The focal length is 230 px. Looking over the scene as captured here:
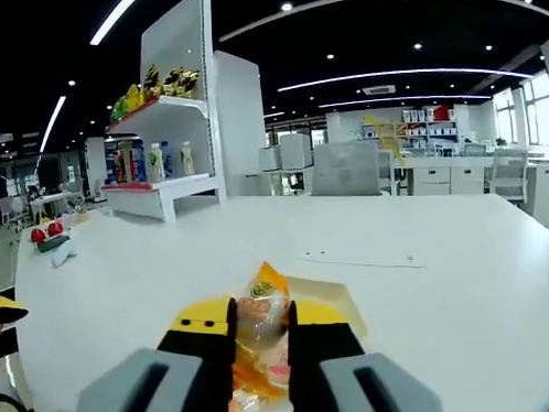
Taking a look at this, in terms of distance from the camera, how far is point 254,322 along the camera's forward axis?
98mm

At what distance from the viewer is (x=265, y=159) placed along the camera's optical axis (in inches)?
108.13

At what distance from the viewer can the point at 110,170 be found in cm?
609.7

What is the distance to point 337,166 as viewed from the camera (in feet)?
4.85

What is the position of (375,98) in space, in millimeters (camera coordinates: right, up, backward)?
(2675, 2730, -5197)

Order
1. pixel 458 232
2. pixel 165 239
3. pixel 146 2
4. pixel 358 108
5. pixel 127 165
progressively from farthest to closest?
1. pixel 358 108
2. pixel 146 2
3. pixel 127 165
4. pixel 165 239
5. pixel 458 232

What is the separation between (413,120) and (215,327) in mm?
7102

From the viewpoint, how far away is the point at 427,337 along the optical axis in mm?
217

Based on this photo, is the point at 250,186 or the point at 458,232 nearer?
the point at 458,232

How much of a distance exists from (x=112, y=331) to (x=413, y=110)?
23.275ft

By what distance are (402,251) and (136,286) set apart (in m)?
0.58

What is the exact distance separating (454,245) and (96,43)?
125.96 inches

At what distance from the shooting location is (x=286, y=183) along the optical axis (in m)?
3.10

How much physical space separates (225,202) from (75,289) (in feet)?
2.88

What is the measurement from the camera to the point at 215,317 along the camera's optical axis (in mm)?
81

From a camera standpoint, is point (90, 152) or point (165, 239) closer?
point (165, 239)

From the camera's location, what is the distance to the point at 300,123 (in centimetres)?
518.5

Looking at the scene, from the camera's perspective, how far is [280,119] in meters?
5.05

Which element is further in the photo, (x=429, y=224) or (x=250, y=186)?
(x=250, y=186)

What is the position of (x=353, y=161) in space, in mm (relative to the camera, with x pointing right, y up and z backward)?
(508, 279, -1417)

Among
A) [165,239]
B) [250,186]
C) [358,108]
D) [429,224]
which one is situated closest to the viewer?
[429,224]

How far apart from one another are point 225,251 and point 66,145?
25.272 feet

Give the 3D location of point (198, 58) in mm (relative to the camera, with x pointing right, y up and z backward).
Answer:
(-395, 779, -1011)
